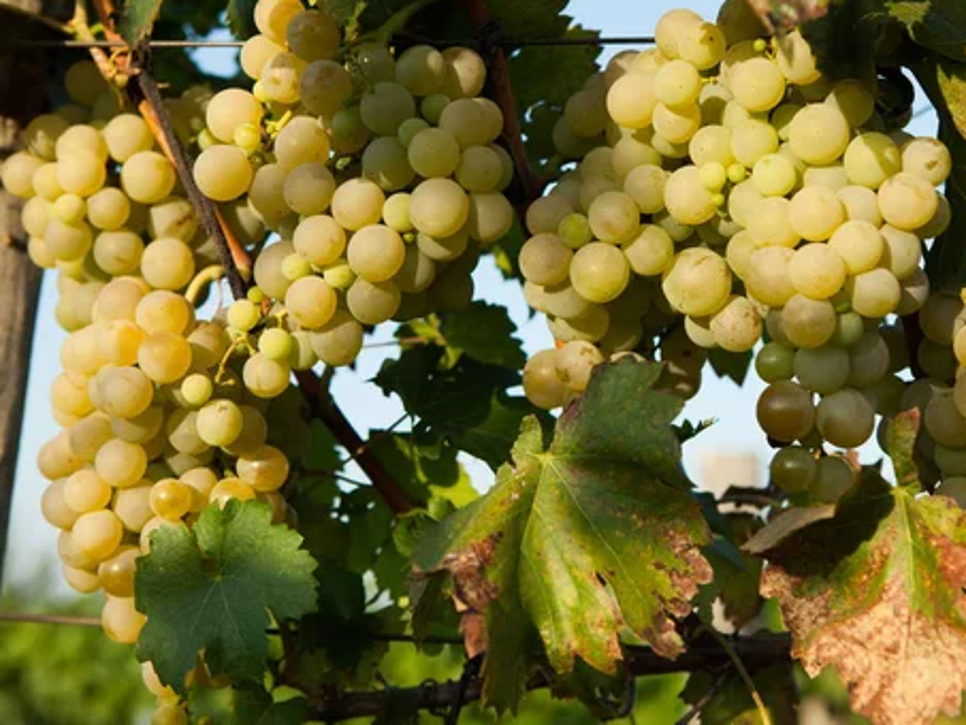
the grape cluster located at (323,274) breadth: 12.0 cm
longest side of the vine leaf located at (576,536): 9.2 cm
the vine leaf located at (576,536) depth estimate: 55.1 cm
